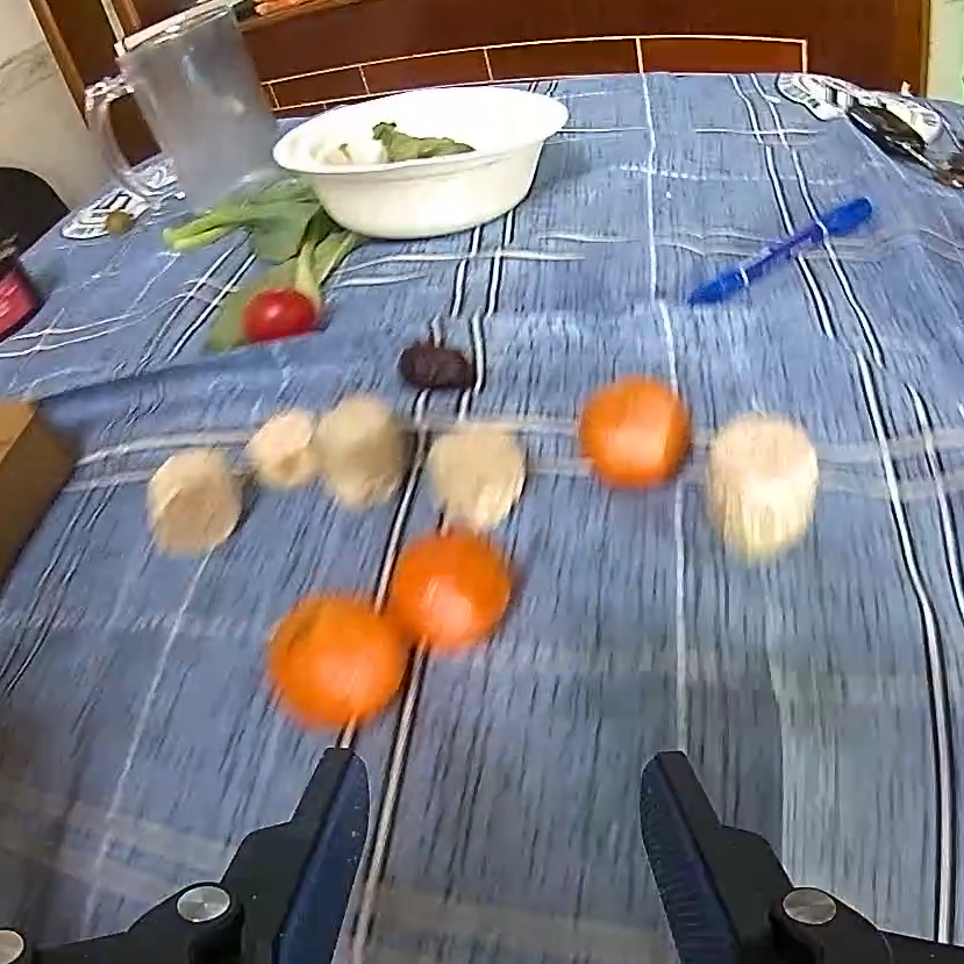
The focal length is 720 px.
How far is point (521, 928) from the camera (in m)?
0.148
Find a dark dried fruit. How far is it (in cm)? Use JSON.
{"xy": [436, 363], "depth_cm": 25.1}
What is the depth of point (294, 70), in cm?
84.1
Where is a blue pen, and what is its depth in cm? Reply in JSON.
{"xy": [779, 252], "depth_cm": 27.1}
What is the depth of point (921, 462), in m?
0.196
